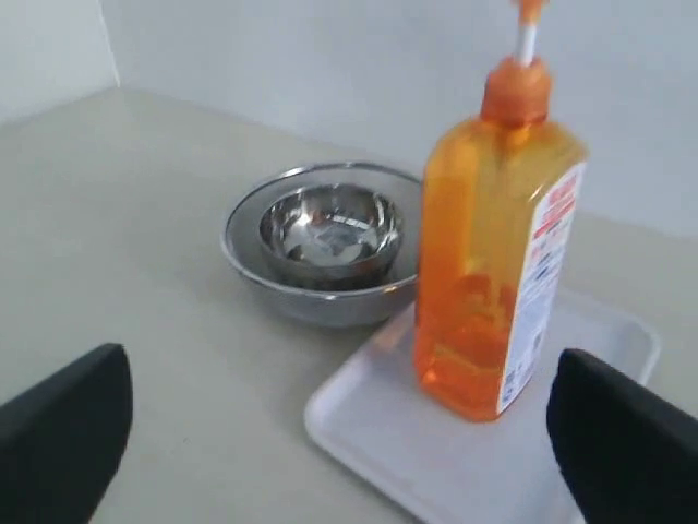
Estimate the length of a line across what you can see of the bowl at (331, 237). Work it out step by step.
Physical size ≈ 13.2 cm
Edge pixels: (260, 236), (401, 236)
Size in the image = 401 − 260 = 141 px
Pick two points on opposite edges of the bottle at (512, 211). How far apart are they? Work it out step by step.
Physical size ≈ 9.2 cm
Edge pixels: (423, 190), (570, 225)
Size in the image = √((570 − 423)² + (225 − 190)²) = 151 px
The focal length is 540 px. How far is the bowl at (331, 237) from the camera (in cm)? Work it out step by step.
Depth = focal length × physical size ÷ size in the image = 540 × 13.2 ÷ 141 = 50.6 cm
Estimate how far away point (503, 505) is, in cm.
35.4
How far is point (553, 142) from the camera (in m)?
0.29
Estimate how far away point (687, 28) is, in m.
0.49
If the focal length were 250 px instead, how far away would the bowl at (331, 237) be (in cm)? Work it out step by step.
Depth = focal length × physical size ÷ size in the image = 250 × 13.2 ÷ 141 = 23.4 cm
